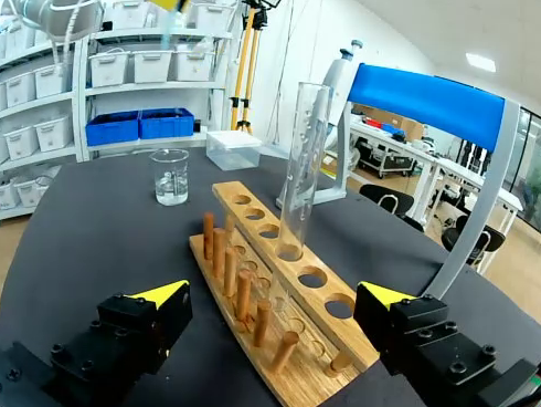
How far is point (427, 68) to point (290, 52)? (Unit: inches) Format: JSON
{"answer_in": 156.9}
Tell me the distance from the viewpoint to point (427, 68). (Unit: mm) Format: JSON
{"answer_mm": 3807}
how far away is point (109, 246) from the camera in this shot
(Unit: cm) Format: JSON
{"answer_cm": 26.4}
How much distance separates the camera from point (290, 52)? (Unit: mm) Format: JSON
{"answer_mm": 2302}
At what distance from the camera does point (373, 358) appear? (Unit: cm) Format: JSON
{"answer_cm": 10.2}
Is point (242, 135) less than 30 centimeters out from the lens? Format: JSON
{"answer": false}
